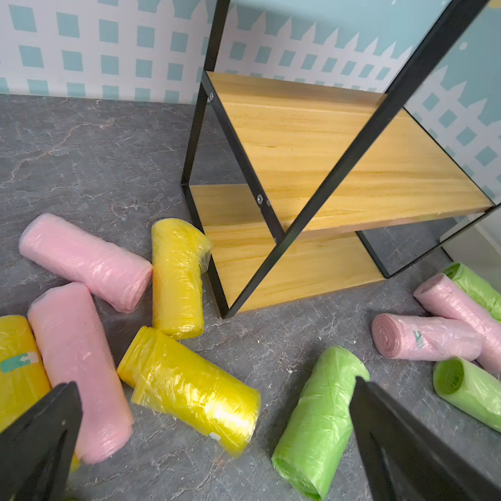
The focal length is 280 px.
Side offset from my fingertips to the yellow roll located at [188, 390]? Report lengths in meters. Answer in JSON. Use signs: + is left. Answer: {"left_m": 0.021}
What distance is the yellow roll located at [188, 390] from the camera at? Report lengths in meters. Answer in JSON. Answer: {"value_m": 0.252}
